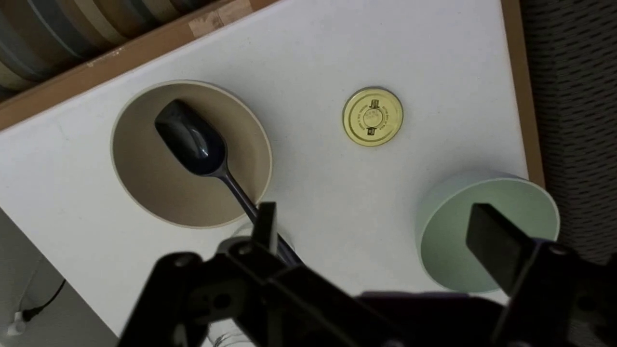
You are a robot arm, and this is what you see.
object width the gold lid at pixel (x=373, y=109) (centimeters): 6.5
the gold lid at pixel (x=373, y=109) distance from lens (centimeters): 38.5
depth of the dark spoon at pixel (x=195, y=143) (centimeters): 35.9
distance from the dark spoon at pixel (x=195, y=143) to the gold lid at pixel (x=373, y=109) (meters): 0.191
